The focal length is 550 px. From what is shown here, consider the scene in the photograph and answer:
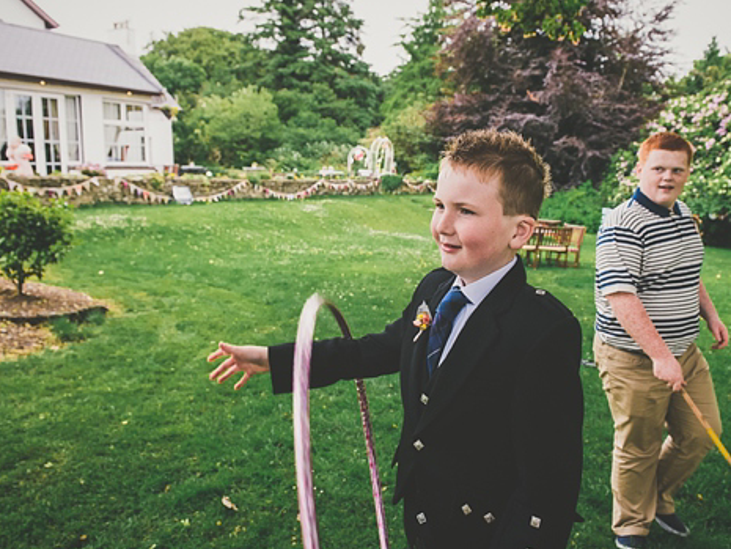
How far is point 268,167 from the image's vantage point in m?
35.7

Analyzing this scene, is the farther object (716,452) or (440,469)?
(716,452)

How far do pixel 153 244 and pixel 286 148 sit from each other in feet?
83.1

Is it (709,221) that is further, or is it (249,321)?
(709,221)

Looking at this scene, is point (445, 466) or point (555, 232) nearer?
point (445, 466)

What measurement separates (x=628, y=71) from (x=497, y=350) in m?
29.3

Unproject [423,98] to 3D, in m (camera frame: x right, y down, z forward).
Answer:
(4.92, -14.74, 46.17)

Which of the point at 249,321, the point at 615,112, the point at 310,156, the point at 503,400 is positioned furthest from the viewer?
the point at 310,156

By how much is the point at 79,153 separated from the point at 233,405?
21.5m

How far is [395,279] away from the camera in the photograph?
1199 centimetres

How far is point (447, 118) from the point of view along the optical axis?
1109 inches

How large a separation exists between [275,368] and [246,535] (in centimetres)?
224

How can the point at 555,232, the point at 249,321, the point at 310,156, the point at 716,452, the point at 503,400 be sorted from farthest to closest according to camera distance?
the point at 310,156 > the point at 555,232 > the point at 249,321 > the point at 716,452 > the point at 503,400

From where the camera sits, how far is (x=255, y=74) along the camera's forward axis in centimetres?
5012

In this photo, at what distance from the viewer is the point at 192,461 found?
190 inches

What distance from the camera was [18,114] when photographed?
2207cm

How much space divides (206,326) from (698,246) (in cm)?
677

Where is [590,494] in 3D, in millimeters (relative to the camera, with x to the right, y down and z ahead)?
(1803, 1765, 4309)

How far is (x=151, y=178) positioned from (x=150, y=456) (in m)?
18.1

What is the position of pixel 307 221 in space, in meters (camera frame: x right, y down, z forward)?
(-2.08, -1.94, 20.37)

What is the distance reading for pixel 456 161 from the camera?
6.34 feet

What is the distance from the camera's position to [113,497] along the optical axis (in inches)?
169

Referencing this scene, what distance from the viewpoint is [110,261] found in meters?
12.3
